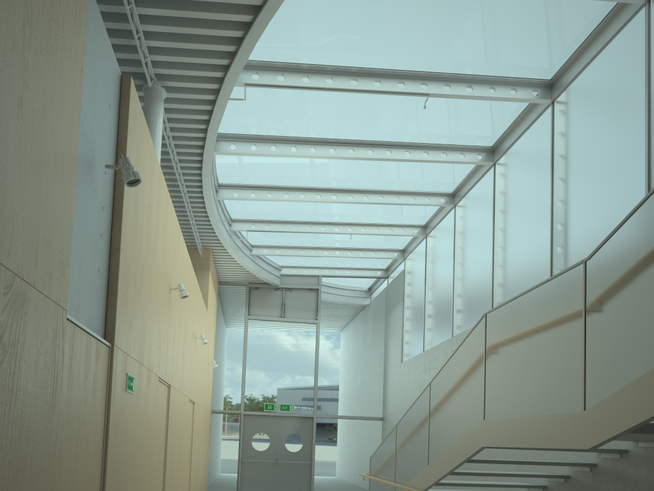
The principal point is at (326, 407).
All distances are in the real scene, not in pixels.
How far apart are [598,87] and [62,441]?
668 cm

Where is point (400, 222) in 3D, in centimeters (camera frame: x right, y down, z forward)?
(160, -405, 1188)

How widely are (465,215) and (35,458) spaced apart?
9.08 metres

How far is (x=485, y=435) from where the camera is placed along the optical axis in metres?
4.94

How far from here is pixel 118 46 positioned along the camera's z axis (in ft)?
18.0

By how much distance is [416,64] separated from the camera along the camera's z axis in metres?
6.59

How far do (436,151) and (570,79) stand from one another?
7.69ft

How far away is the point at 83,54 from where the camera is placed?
3.02m

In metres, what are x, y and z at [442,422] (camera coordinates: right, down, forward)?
(1.30, 0.17, 6.09)

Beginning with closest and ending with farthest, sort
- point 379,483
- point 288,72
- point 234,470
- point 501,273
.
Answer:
1. point 288,72
2. point 501,273
3. point 379,483
4. point 234,470

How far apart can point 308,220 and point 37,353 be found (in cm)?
989

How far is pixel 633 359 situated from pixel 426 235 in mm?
9715

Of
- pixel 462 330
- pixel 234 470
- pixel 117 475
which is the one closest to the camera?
pixel 117 475

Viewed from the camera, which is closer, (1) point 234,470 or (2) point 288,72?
(2) point 288,72

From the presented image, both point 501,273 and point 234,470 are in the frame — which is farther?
point 234,470

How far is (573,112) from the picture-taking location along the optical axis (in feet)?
21.7

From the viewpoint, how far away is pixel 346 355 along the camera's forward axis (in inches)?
598

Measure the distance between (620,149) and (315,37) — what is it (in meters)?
3.54

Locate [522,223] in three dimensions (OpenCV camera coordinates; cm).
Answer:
(279, -264, 776)

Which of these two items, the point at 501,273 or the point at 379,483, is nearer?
the point at 501,273

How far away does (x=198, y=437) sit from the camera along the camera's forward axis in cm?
1107

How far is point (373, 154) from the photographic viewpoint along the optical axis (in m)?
8.48

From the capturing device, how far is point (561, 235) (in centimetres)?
673
